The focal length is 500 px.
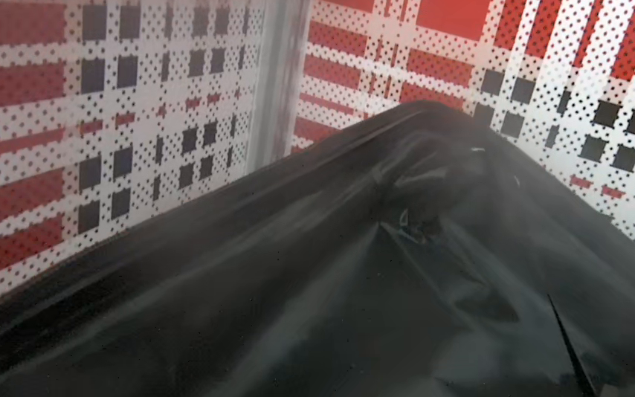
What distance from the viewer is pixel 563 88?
1.498ft

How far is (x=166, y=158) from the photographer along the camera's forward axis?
1.494ft

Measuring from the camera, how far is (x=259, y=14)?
20.04 inches

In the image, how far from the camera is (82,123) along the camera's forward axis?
360 mm

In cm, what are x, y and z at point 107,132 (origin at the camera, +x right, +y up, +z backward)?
(-15.3, 4.6, -38.4)

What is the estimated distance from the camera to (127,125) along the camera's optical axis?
0.400 metres

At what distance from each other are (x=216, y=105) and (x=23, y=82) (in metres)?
0.199

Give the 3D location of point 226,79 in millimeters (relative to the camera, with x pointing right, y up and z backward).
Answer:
(-86, 110, -496)

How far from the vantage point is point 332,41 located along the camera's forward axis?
21.00 inches

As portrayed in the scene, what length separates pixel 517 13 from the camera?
1.483 ft

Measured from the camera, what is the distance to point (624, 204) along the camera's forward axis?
0.467m

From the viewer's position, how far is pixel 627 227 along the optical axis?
0.472 m

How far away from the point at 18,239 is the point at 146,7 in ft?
0.567

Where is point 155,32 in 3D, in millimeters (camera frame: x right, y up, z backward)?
(-122, 120, -393)
